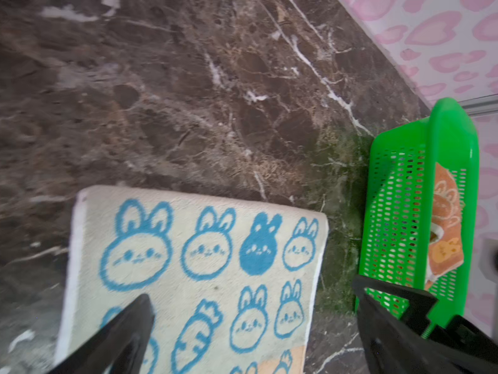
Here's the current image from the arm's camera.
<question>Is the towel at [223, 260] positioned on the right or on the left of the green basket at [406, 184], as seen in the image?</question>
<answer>Left.</answer>
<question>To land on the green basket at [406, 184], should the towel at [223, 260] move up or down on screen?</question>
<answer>Up.</answer>
